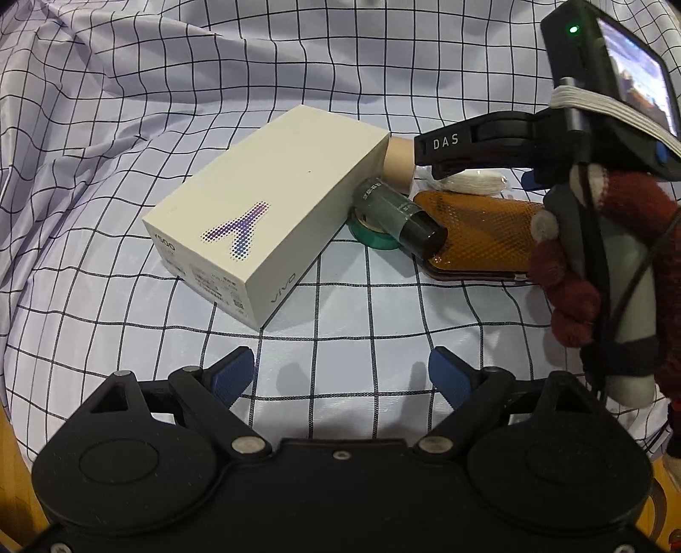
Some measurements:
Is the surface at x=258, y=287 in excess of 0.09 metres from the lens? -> Yep
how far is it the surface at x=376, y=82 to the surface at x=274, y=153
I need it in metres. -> 0.230
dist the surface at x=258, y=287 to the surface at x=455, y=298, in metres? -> 0.130
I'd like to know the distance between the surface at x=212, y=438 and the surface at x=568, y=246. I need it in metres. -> 0.169
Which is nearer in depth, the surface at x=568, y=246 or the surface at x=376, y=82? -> surface at x=568, y=246
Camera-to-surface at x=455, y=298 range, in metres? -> 0.208
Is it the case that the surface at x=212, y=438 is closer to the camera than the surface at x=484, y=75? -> Yep
